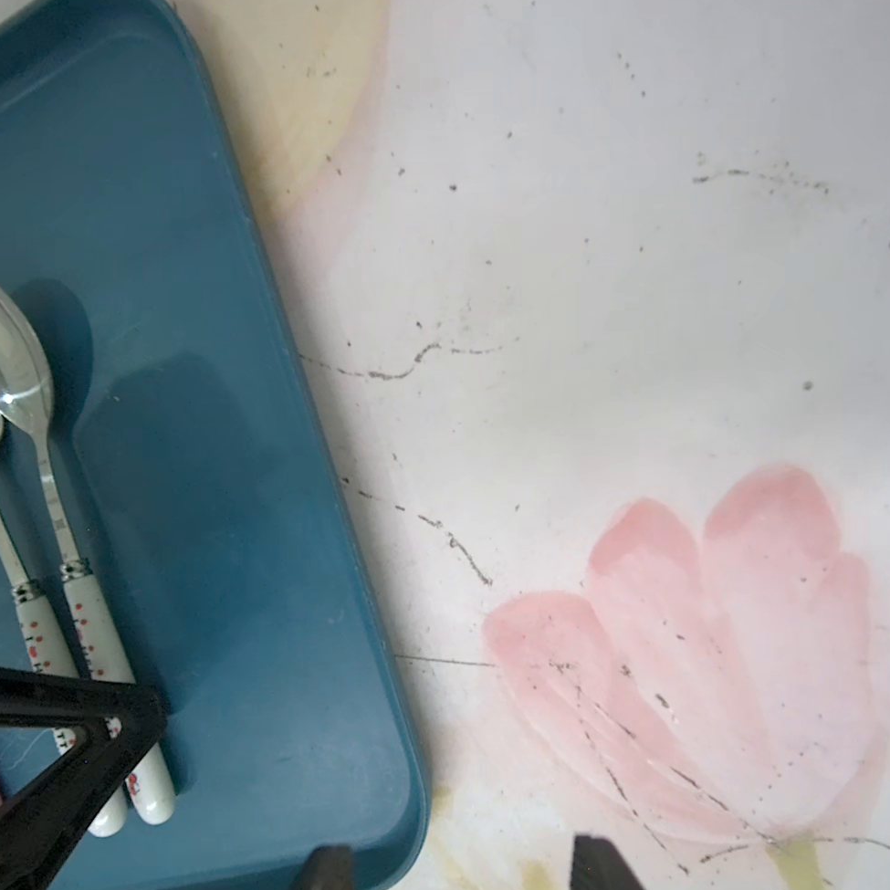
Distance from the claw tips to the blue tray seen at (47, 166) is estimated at 9.1 in.
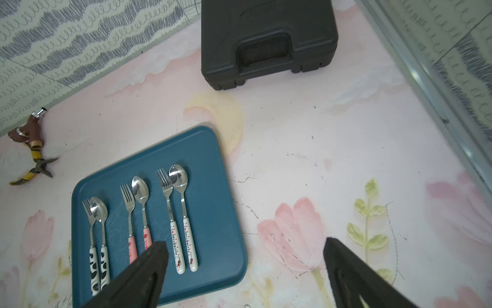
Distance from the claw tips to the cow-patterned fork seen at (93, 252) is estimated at 16.7 in.
